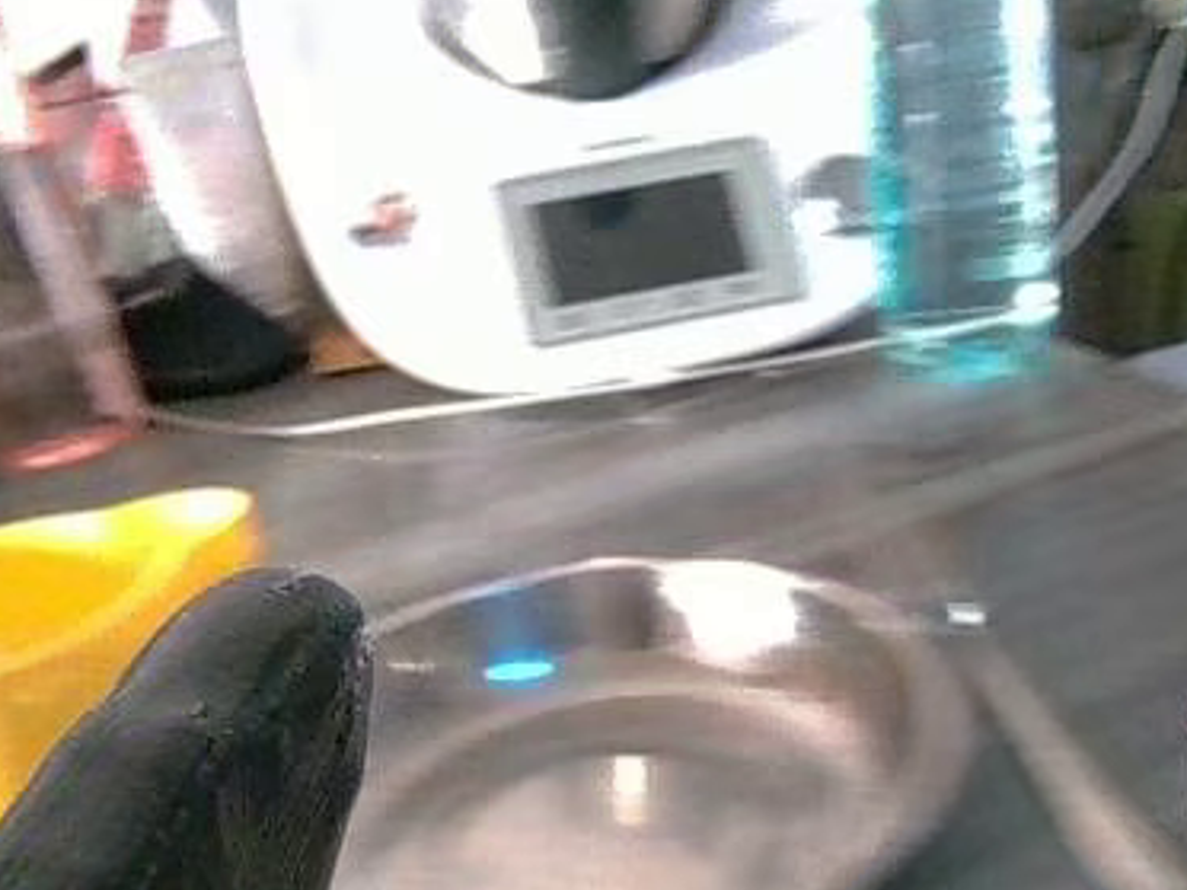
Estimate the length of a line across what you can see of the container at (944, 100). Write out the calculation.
Real size ≈ 7.0 cm
Edge pixels: (875, 102), (1051, 97)
Size in pixels = √((1051 − 875)² + (102 − 97)²) = 176 px
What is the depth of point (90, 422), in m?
0.617
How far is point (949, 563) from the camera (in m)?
0.388
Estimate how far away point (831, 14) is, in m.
0.608
